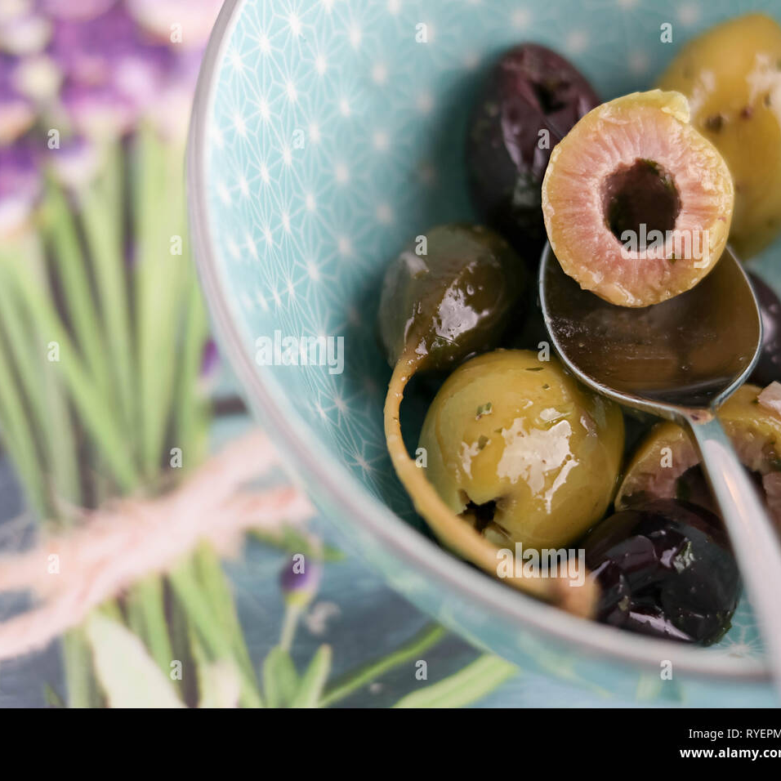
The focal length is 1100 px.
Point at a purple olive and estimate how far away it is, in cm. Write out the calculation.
Position in the image: (521, 140)
Endpoints: (502, 233), (540, 46)
Size in pixels = √((540 - 502)² + (233 - 46)²) = 191 px
Actual size ≈ 2.2 cm
Depth = focal length × actual size / size in pixels = 1100 × 2.2 / 191 = 12.7 cm
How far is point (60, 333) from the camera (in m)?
0.151
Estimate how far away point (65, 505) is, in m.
0.144
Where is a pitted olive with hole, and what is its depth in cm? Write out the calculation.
Position in the image: (636, 200)
Endpoints: (635, 306), (639, 94)
Size in pixels = √((639 - 635)² + (306 - 94)²) = 212 px
Actual size ≈ 2.2 cm
Depth = focal length × actual size / size in pixels = 1100 × 2.2 / 212 = 11.4 cm
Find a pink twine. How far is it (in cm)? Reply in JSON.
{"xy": [86, 559], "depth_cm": 14.1}
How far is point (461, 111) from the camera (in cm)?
13.4
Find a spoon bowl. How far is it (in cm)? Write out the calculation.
Position in the image: (657, 339)
Endpoints: (548, 328), (759, 347)
Size in pixels = √((759 - 548)² + (347 - 328)²) = 212 px
Actual size ≈ 2.3 cm
Depth = focal length × actual size / size in pixels = 1100 × 2.3 / 212 = 11.9 cm
